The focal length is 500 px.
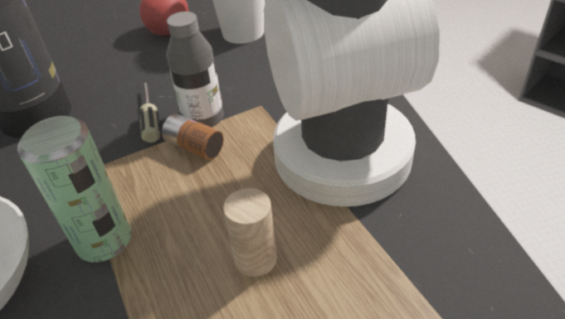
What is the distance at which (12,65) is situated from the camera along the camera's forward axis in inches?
20.75

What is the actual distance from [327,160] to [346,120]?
5.2cm

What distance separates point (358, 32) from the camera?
1.254ft

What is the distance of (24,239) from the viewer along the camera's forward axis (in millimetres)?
408

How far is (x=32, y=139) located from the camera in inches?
14.61

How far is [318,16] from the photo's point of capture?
14.93 inches

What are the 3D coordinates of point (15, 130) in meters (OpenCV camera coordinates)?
(-0.316, -0.034, 0.579)

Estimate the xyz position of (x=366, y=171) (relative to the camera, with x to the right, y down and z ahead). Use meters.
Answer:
(0.077, 0.011, 0.463)

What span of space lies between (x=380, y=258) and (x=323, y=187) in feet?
0.264

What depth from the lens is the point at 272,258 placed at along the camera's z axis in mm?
426

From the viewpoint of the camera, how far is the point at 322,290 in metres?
0.417

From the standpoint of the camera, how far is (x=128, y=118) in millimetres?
603

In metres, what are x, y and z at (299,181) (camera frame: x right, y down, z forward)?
(0.016, 0.021, 0.477)

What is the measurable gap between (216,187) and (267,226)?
0.129 m

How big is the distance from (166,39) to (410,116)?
1.242 ft

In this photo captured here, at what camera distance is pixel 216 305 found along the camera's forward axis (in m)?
0.412
